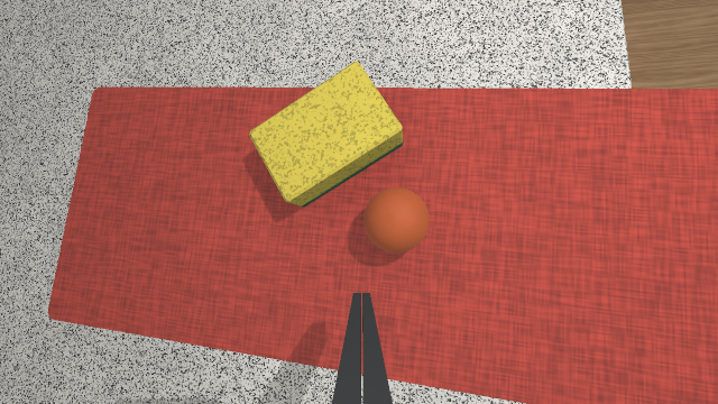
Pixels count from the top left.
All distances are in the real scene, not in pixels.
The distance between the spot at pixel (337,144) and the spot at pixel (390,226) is 7 centimeters.
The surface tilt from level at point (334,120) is 0 degrees.
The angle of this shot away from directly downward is 12 degrees.
